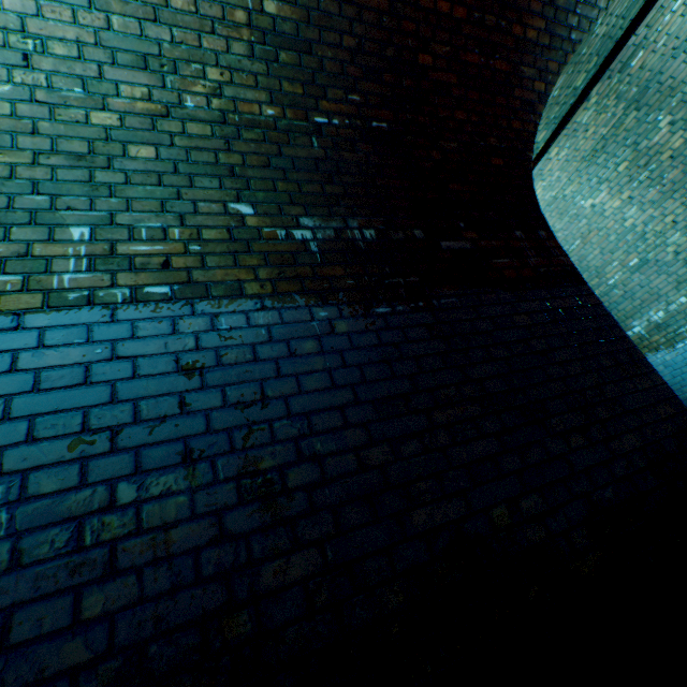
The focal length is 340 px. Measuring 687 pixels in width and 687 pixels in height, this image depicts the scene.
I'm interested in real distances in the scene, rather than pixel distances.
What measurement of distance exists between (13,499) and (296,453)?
88 centimetres

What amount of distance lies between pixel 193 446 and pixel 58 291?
35.1 inches

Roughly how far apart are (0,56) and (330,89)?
1791 mm

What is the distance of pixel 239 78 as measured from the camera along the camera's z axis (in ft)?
7.10

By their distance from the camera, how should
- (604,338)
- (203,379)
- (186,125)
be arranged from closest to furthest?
1. (203,379)
2. (186,125)
3. (604,338)

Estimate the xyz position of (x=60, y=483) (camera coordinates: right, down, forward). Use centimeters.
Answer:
(-91, 45, 110)

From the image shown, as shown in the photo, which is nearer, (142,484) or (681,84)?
(142,484)

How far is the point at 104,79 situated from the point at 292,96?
1071 mm

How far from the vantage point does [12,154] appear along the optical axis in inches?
65.3

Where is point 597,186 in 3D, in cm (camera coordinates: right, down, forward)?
(400, -248, 542)

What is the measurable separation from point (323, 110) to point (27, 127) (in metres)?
1.67

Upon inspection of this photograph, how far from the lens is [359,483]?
1349mm

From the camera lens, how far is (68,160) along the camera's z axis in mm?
1737

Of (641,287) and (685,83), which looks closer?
(685,83)

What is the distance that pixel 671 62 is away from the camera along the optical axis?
415 cm

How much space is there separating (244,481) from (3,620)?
68 cm

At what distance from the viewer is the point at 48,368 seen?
1275mm

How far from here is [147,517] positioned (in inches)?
43.8

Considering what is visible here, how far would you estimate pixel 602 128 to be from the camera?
181 inches

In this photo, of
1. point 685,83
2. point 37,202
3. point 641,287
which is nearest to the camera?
point 37,202

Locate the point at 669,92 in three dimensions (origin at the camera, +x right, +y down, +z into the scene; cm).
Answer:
(418, -321, 440)

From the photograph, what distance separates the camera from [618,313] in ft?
20.9

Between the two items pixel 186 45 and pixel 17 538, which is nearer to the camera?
pixel 17 538
